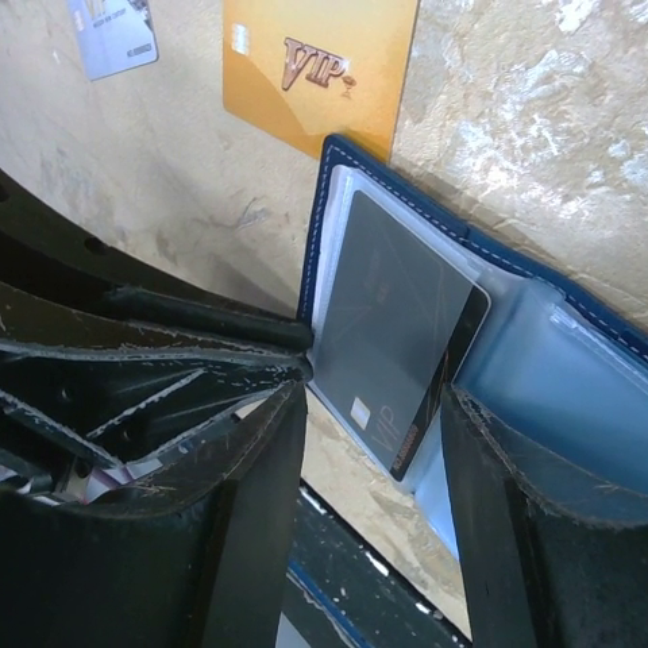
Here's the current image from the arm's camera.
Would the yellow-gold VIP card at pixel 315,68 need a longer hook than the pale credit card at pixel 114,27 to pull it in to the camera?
no

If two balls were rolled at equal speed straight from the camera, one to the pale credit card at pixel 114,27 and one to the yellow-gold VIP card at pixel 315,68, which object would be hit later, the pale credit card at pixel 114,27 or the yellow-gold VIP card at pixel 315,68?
the pale credit card

